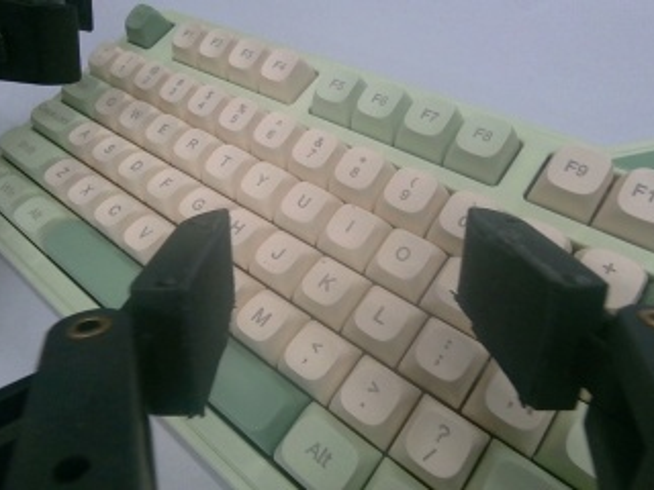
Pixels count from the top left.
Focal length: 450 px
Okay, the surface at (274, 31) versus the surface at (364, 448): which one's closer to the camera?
the surface at (364, 448)

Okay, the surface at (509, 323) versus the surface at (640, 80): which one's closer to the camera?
the surface at (509, 323)

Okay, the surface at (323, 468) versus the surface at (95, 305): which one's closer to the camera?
the surface at (323, 468)

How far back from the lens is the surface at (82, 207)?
~16.4 centimetres

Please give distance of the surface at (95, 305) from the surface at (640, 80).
~23.0 centimetres

